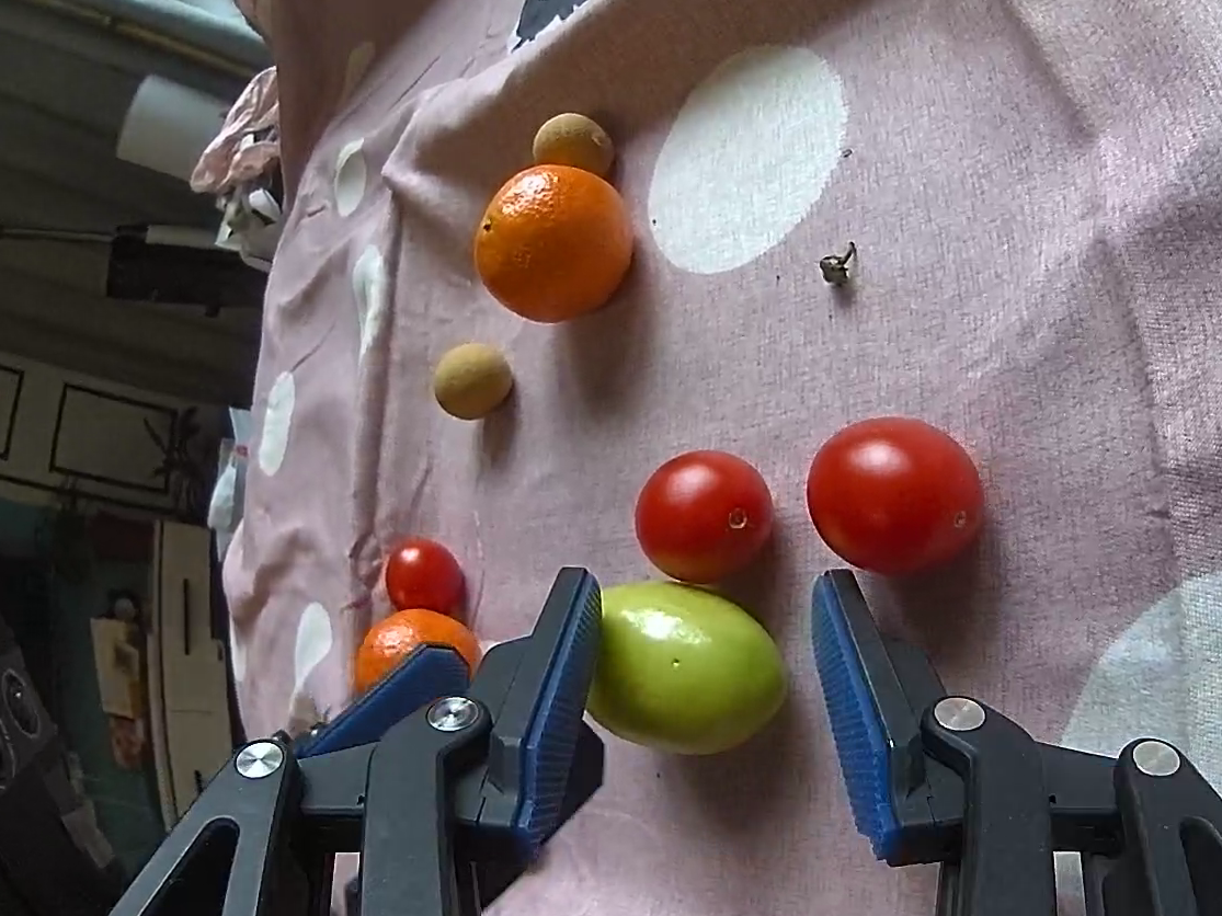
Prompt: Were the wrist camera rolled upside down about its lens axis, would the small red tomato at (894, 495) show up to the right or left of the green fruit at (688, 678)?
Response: left

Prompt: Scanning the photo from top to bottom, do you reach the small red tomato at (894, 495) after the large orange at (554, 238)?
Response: yes

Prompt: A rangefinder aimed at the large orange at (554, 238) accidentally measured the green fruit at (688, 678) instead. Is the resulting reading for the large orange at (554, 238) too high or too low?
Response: too low

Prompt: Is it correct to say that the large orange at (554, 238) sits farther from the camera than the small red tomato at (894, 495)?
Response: yes

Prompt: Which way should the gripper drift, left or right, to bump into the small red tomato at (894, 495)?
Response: right

